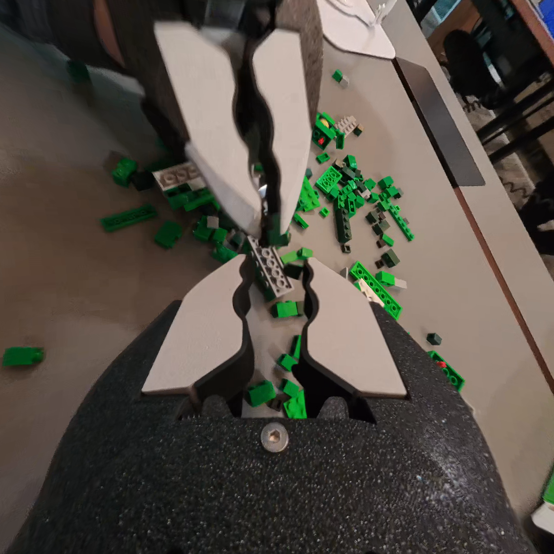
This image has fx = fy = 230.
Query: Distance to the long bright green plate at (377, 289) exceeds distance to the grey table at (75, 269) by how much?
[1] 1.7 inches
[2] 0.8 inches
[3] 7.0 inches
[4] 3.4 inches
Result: [4] 3.4 inches
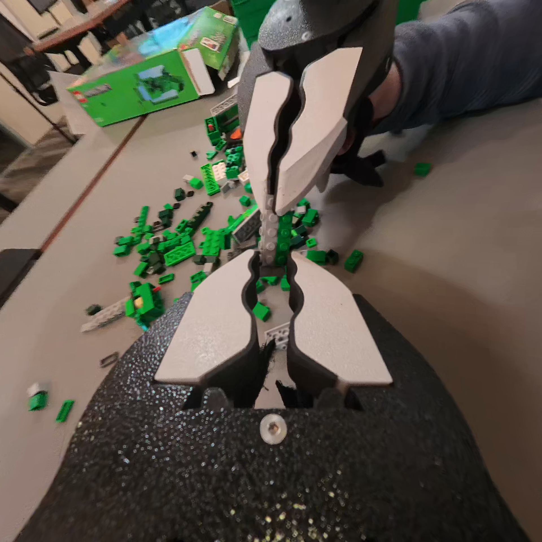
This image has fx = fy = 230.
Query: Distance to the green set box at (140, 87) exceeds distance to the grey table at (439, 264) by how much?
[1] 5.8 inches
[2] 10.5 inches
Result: [2] 10.5 inches
